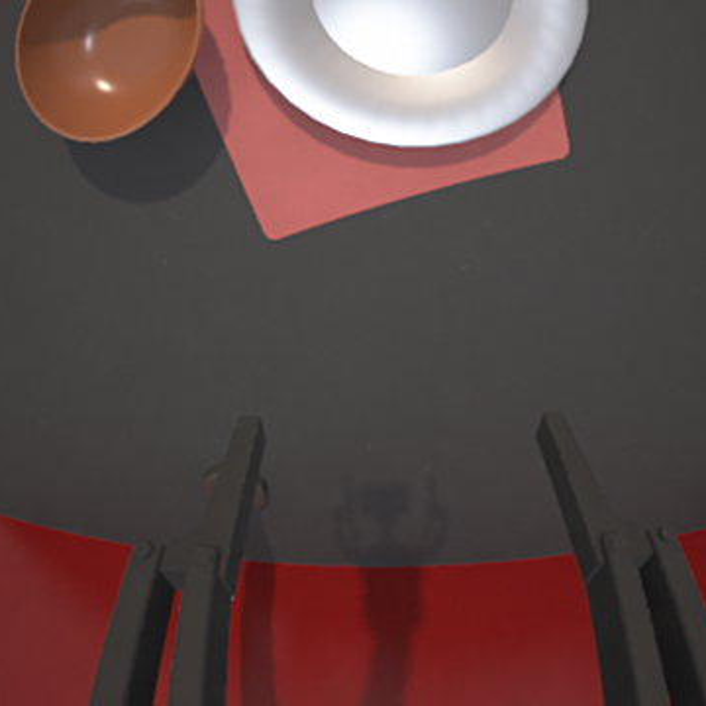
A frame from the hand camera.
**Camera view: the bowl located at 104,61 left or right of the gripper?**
Left.

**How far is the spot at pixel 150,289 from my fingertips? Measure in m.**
0.364 m.

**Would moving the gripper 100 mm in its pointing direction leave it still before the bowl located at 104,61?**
Yes.

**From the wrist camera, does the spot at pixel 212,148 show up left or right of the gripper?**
Left.

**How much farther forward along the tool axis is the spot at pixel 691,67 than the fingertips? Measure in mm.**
281 mm.

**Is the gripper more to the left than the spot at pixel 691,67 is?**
Yes.

